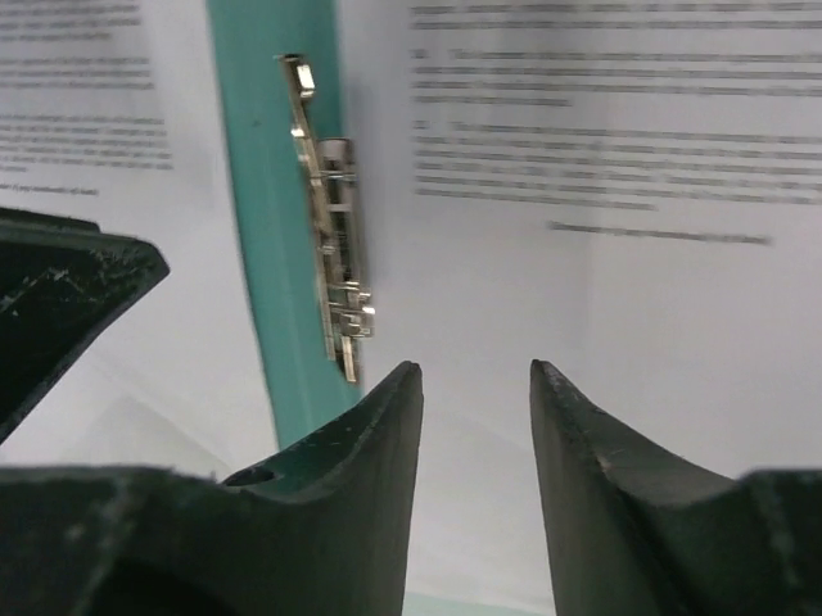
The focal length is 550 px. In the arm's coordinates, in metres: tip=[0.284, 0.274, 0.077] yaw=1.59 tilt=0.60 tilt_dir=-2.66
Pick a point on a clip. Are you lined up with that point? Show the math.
Clip: at (337, 244)
Where the gripper would land, going straight down: (523, 303)
Offset right in the picture ≈ -0.070 m
Offset up in the picture ≈ 0.018 m
Picture right, in the arm's axes = (cos(yaw), sin(yaw)) = (cos(1.59), sin(1.59)) = (-0.019, 1.000)
Picture up, in the arm's axes = (-sin(yaw), cos(yaw)) = (-1.000, -0.019)
Move = offset right × picture right + offset up × picture up = -0.070 × (-0.019, 1.000) + 0.018 × (-1.000, -0.019) = (-0.017, -0.070) m
Goal = tip + move = (0.284, 0.274) + (-0.017, -0.070) = (0.267, 0.204) m
Length of the move = √((-0.017)² + (-0.070)²) = 0.072 m
Lined up (within 0.02 m)? 0.072 ≥ 0.02, so no
